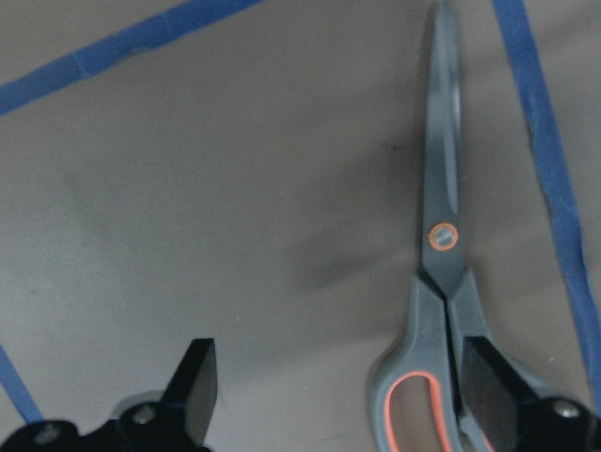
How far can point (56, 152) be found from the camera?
0.186 m

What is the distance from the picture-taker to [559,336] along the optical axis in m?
0.192

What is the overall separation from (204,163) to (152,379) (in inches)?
4.10

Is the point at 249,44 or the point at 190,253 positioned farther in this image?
the point at 190,253

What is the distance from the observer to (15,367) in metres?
0.210

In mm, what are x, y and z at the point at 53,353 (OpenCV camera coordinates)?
(-115, 59, 207)

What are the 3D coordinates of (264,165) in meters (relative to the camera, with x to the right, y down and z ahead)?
(-0.015, -0.025, 0.183)

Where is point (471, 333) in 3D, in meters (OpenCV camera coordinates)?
(0.072, 0.045, 0.187)

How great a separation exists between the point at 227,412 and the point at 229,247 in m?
0.080

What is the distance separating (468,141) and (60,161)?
16.9cm

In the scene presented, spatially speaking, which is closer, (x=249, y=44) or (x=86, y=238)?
(x=249, y=44)

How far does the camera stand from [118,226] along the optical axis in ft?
0.631

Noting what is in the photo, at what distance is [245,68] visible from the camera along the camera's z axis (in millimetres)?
175

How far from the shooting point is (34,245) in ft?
0.643

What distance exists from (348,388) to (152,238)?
4.34 inches

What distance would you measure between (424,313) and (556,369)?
67 millimetres

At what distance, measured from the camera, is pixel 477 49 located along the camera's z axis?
169 millimetres

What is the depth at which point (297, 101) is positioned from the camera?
0.580 feet

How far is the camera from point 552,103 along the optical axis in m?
0.172

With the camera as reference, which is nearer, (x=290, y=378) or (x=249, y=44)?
(x=249, y=44)
